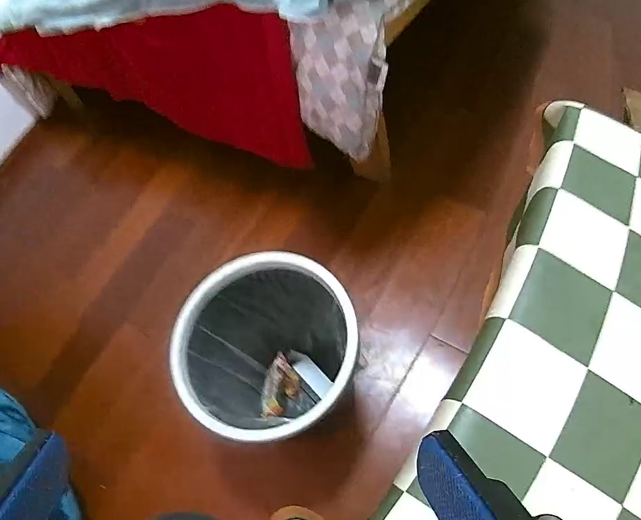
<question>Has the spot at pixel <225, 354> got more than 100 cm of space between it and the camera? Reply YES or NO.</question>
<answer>NO.</answer>
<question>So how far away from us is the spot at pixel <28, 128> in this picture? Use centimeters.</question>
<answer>148.1 cm.</answer>
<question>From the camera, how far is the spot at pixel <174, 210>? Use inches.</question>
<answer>41.6 in.</answer>
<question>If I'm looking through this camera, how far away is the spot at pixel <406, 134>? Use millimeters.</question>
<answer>1027 mm.</answer>
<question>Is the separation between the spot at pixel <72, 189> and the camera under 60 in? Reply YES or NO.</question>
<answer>YES.</answer>
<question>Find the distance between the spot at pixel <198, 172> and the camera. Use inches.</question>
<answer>43.8 in.</answer>
